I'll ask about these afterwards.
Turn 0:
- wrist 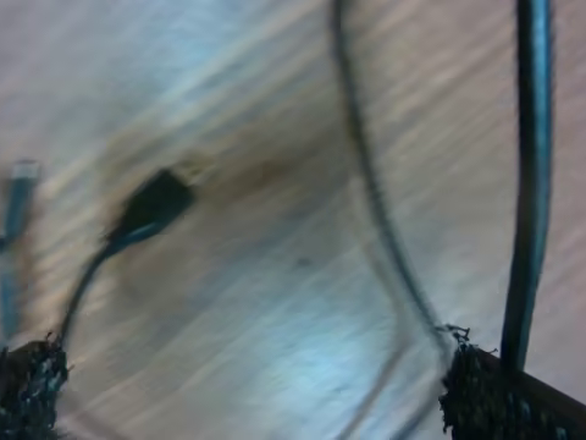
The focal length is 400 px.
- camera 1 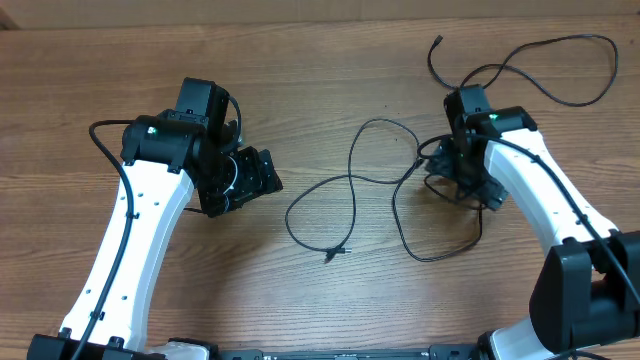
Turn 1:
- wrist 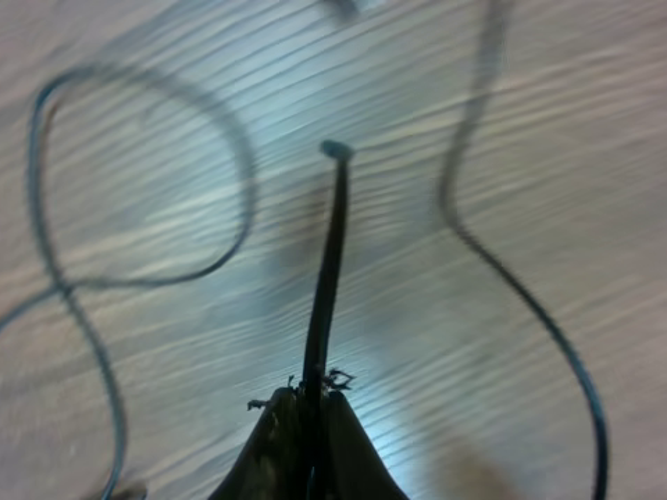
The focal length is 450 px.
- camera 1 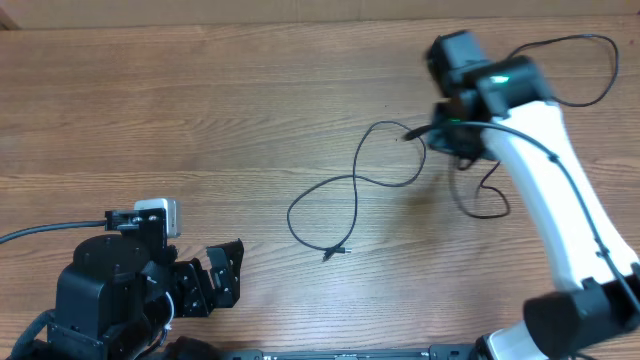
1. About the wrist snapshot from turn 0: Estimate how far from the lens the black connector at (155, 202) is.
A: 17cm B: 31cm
A
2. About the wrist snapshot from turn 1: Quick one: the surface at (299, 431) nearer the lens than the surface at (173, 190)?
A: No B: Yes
B
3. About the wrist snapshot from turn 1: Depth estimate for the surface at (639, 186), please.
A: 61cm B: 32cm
B
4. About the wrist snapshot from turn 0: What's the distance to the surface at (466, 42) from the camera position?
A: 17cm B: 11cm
A
